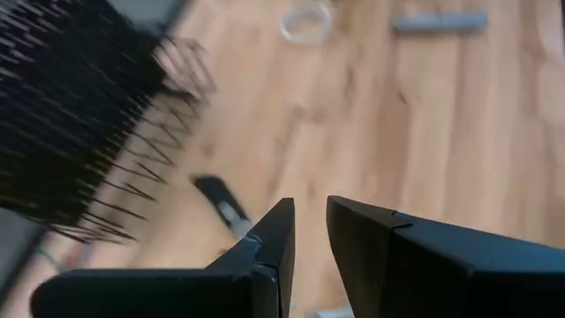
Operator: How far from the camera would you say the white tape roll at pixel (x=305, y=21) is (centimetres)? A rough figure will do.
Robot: 57
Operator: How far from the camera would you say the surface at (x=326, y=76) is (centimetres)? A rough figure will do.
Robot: 50
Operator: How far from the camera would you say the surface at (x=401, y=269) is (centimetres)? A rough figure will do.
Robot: 6
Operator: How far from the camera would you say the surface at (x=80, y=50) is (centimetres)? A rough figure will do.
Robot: 39
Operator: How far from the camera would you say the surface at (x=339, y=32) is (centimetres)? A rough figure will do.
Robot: 54
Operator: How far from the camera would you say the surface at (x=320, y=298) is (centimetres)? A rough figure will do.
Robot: 35
